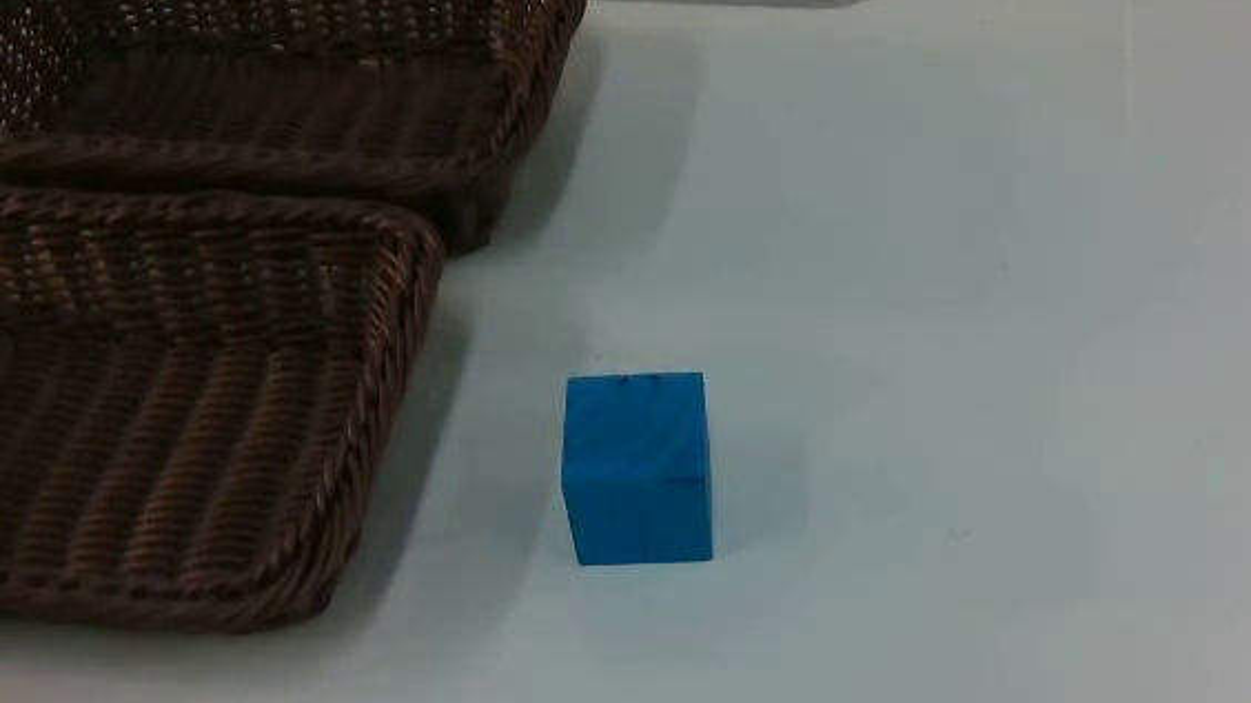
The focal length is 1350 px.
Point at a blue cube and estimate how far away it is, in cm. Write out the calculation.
Pixel: (637, 429)
Edge pixels: (632, 375), (639, 561)
Apparent span = √((639 − 632)² + (561 − 375)²) = 186 px
Physical span ≈ 6.6 cm
Depth = focal length × physical span ÷ apparent span = 1350 × 6.6 ÷ 186 = 47.9 cm
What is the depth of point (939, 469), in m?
0.507
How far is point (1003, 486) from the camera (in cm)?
50.0
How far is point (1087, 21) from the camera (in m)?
0.690
